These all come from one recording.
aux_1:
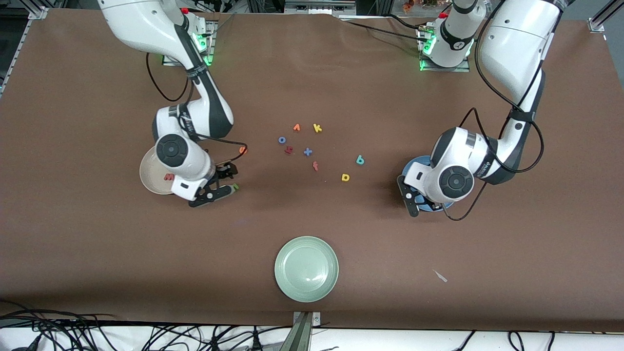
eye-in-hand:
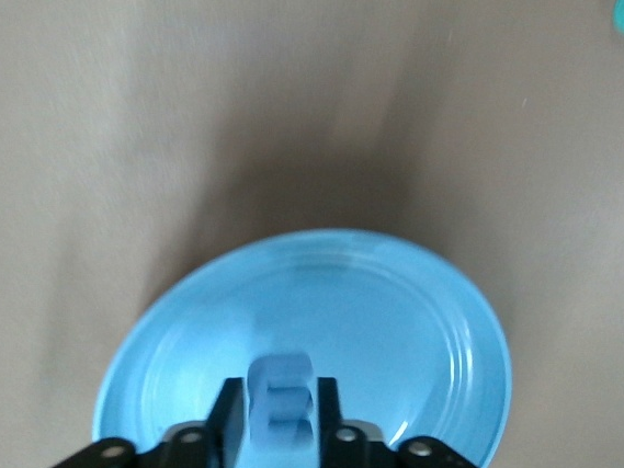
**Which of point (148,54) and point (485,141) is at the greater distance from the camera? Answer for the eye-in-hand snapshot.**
point (485,141)

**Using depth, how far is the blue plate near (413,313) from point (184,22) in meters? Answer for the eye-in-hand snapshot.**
0.162 m

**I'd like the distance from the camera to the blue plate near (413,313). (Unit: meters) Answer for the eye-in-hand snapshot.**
0.207 m

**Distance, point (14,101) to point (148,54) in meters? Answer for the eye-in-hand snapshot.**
0.054 m

